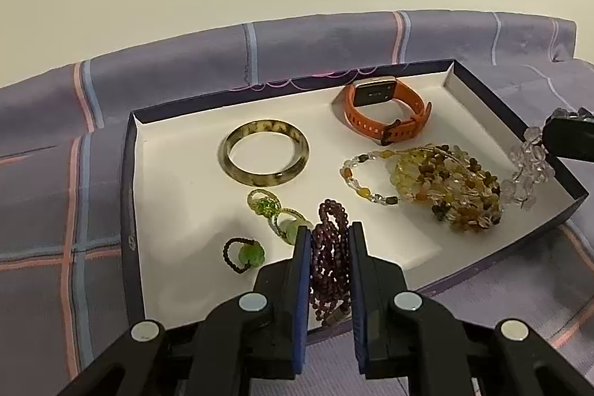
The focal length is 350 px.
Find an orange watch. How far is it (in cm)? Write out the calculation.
Pixel: (367, 92)
Edge pixels: (345, 87), (421, 130)
Apparent size = sqrt((421 - 345)^2 + (130 - 87)^2) = 87 px
Physical size ≈ 7.1 cm
Depth = focal length * physical size / apparent size = 350 * 7.1 / 87 = 28.6 cm
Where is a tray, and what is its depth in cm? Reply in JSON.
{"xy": [181, 207], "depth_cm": 21.2}
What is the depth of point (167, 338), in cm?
6.6
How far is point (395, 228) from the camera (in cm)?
21.5
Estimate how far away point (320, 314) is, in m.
0.12
